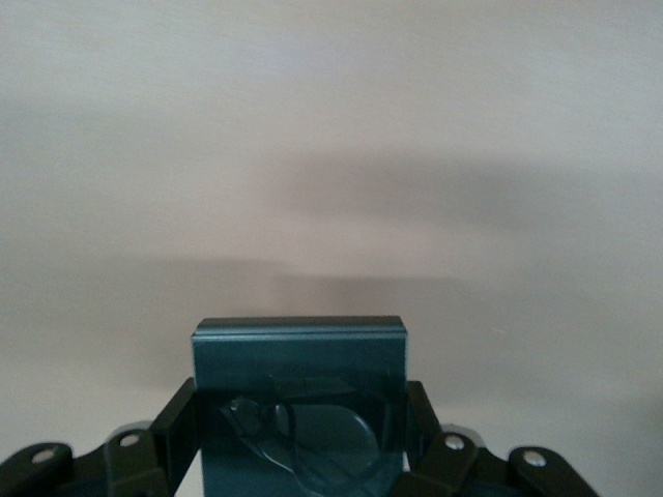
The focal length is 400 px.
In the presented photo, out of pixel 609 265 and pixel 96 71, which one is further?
pixel 609 265

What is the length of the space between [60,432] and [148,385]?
2.80 inches

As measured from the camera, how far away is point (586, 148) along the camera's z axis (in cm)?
20.5

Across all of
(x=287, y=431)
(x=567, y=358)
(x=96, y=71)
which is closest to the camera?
(x=287, y=431)

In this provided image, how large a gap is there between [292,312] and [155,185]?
0.100 metres

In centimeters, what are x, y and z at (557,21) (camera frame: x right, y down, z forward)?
(10.5, -10.7, 18.6)

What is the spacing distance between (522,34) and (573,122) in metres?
0.051

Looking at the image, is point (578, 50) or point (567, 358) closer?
point (578, 50)

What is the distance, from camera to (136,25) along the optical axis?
183mm

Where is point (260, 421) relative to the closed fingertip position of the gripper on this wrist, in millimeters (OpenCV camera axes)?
(-14, -2, -29)

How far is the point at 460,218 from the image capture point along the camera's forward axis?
0.216 meters

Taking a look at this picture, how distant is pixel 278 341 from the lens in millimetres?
131

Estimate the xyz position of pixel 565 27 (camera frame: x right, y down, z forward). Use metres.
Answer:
(0.109, -0.105, 0.187)

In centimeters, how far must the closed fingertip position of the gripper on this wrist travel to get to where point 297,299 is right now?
7.3

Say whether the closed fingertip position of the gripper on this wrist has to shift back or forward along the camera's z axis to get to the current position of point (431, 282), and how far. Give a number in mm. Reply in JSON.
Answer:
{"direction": "forward", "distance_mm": 64}

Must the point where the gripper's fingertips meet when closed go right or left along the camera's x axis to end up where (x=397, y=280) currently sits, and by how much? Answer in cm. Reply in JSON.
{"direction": "right", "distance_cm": 4.6}

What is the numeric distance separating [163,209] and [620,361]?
286mm

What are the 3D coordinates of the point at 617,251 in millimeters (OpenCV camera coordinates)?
(160, 1, 224)

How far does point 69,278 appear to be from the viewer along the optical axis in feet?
0.728

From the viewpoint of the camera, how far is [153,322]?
0.232m

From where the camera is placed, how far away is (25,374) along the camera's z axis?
0.792 ft

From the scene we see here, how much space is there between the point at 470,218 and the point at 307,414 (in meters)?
0.137

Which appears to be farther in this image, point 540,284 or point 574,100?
point 540,284

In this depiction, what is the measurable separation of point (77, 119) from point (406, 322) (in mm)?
204

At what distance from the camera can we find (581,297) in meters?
0.233

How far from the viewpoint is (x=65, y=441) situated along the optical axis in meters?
0.258

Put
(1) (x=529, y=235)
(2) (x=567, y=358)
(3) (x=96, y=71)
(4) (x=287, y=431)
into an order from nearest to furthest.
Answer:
(4) (x=287, y=431), (3) (x=96, y=71), (1) (x=529, y=235), (2) (x=567, y=358)
